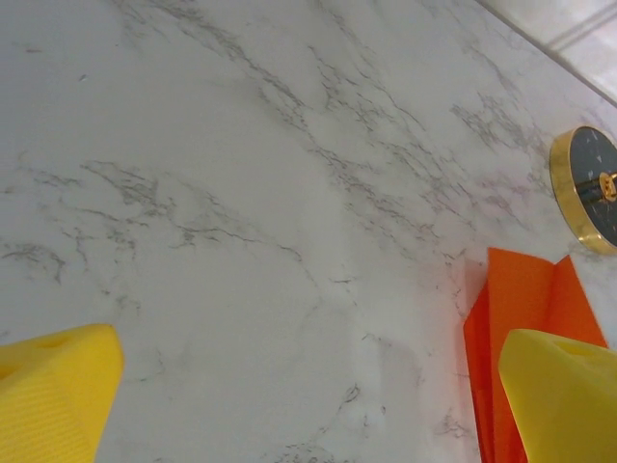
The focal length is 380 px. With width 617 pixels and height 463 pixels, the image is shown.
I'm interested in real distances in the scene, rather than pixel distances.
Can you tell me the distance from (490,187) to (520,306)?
12.2 centimetres

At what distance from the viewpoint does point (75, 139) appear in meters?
0.196

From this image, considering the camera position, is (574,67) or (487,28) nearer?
(487,28)

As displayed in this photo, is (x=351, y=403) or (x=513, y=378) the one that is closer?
(x=513, y=378)

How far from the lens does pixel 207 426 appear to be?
194 millimetres

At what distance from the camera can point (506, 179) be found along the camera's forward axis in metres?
0.373

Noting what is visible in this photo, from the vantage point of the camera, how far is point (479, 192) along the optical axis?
0.347m

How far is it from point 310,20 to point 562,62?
0.403 m

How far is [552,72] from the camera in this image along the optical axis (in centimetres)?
47.9

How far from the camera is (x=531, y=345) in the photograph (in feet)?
0.267

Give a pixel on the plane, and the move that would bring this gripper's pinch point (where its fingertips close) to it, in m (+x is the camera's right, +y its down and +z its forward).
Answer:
(515, 317), offset (0.156, 0.037, 0.188)

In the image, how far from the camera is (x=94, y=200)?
19.4 centimetres

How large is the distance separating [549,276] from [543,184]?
15.3 cm

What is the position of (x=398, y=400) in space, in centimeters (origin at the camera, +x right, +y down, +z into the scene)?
(6.2, 11.5, 25.3)

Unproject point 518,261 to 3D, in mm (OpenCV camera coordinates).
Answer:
(165, 25, 293)

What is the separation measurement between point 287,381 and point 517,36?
482 millimetres

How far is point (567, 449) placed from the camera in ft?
0.232

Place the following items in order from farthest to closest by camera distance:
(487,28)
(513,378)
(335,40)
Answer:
(487,28)
(335,40)
(513,378)
